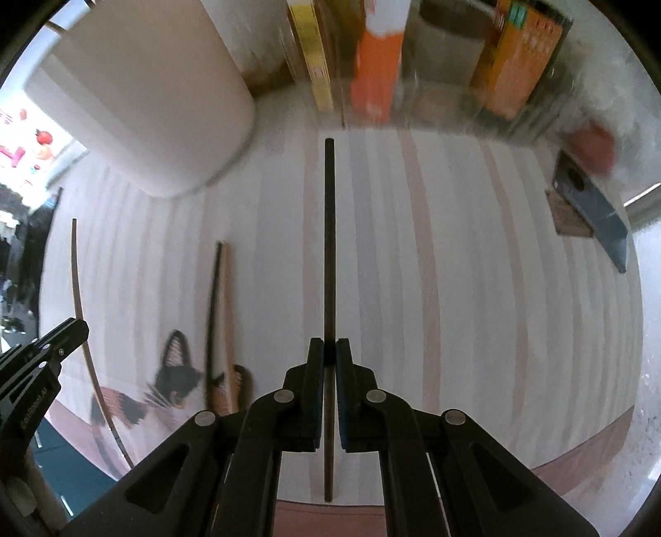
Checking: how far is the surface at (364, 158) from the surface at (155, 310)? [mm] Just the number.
195
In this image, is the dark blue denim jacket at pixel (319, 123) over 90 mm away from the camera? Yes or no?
Not in frame
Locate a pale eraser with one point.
Not visible
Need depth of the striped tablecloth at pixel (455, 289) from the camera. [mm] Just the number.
147
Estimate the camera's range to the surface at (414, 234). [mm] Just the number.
156
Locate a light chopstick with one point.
(227, 314)
